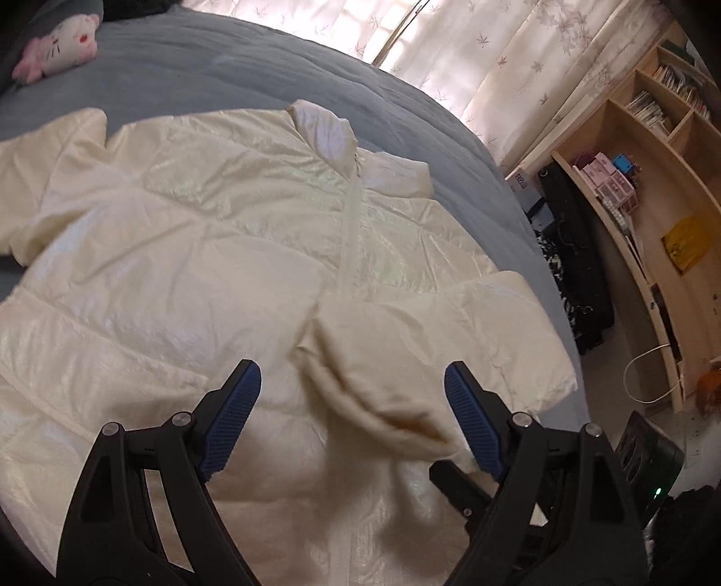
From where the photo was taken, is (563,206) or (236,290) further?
(563,206)

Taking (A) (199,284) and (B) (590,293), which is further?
(B) (590,293)

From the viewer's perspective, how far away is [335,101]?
1.707 ft

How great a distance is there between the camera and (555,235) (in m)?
1.286

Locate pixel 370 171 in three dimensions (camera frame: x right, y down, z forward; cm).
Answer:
(2.3, -17.6, 38.8)

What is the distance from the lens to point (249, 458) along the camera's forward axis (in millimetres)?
150

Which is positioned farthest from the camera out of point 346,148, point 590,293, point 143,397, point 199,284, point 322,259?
point 590,293

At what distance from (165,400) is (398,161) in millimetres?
456

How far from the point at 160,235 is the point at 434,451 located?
0.878 ft

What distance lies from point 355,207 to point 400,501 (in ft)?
1.028

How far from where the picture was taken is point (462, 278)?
0.368 meters

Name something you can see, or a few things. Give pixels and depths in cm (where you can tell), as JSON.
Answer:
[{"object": "blue-grey bed", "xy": [235, 67], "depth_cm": 41.1}, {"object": "wooden shelf", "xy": [631, 189]}, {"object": "shiny white puffer jacket", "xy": [216, 252], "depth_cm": 21.1}]

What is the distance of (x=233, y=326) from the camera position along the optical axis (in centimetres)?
19.2

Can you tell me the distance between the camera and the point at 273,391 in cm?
18.4

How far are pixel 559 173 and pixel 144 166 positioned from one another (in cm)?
196.6

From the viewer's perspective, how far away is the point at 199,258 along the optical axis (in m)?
0.200

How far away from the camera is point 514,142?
143.9cm

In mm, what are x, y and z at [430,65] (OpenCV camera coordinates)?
(424, -1262, 1152)
